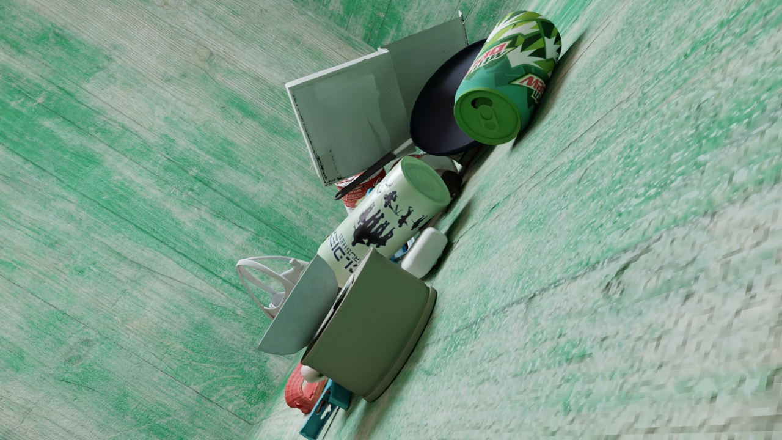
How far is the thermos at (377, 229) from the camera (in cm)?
70.6
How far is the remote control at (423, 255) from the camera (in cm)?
64.0
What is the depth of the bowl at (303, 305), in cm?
54.1
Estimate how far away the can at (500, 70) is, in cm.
61.9
